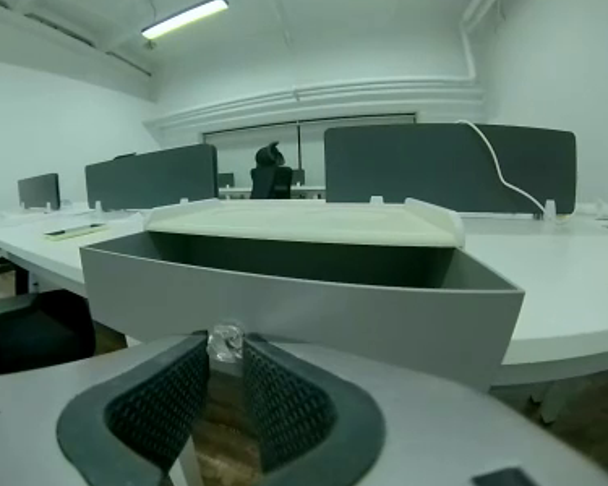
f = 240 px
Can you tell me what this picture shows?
A gripper with two dark textured fingers is at the clear knob of an open grey drawer, in an office with white desks and dark grey partitions.
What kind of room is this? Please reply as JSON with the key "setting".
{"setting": "office"}
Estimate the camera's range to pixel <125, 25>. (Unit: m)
Looks like 1.94 metres.
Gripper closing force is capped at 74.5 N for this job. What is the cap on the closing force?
The closing force is capped at 74.5 N.
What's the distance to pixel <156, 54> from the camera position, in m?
Roughly 2.97 metres.
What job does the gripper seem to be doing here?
Opening or closing a drawer
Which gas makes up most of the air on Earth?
Nitrogen
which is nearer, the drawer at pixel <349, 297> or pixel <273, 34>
Going with the drawer at pixel <349, 297>.
